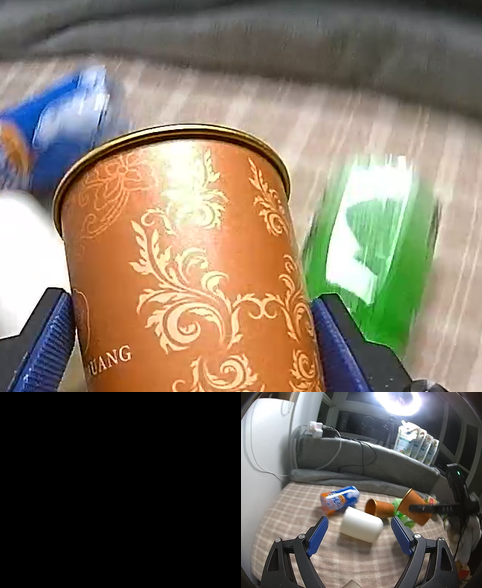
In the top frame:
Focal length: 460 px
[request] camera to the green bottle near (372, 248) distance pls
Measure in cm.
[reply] 18.2
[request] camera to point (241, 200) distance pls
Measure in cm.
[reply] 10.4
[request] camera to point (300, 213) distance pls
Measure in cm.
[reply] 26.2
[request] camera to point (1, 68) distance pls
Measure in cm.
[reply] 40.5
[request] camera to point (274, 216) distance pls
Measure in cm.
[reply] 10.8
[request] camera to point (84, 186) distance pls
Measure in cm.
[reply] 10.6
